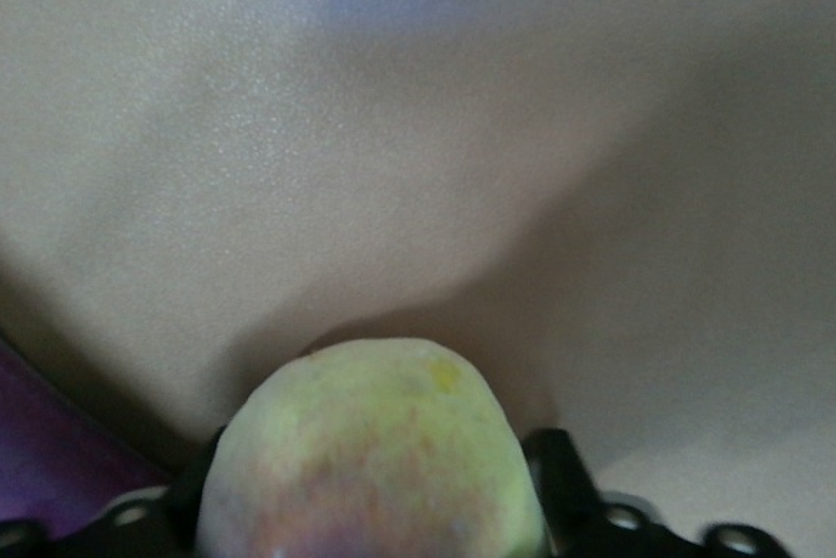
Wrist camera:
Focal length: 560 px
What's the distance to the fruit from the camera position, in millimeters? Roughly is fine.
=> 105 mm
Looking at the image, how far left or right of the fingertips is the fruit, in millimeters? Roughly is fine.
=> 2 mm to the left
